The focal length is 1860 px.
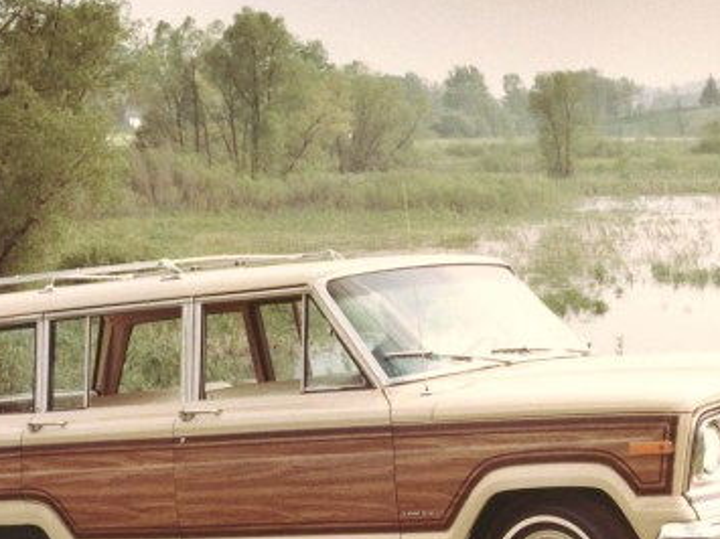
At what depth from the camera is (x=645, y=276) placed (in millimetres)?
46999

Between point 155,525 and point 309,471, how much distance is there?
3.33ft

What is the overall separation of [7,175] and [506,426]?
120 feet

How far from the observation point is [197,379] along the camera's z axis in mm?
9264

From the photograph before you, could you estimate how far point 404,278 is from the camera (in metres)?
9.16

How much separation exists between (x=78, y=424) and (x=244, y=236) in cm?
5541

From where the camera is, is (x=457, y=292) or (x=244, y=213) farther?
(x=244, y=213)

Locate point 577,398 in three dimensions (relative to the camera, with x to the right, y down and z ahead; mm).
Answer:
(916, 543, 7798)

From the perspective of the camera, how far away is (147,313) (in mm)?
9756

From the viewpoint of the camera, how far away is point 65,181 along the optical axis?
4385cm

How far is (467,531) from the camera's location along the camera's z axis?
809cm

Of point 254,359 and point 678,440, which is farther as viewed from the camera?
point 254,359

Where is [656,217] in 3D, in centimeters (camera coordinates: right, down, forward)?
(1044, -183, 6514)

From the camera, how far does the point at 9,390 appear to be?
10159 millimetres

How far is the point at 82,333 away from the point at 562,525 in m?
3.22

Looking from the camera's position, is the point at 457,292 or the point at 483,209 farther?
the point at 483,209

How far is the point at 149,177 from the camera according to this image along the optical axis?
3133 inches

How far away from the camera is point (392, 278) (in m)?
9.12

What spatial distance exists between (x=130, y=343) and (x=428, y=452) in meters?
2.55

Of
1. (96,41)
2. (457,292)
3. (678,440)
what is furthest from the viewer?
(96,41)

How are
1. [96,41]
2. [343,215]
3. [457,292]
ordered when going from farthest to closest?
[343,215], [96,41], [457,292]

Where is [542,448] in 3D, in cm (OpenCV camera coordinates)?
(77, 76, 783)

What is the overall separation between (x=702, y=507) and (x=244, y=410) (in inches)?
97.1
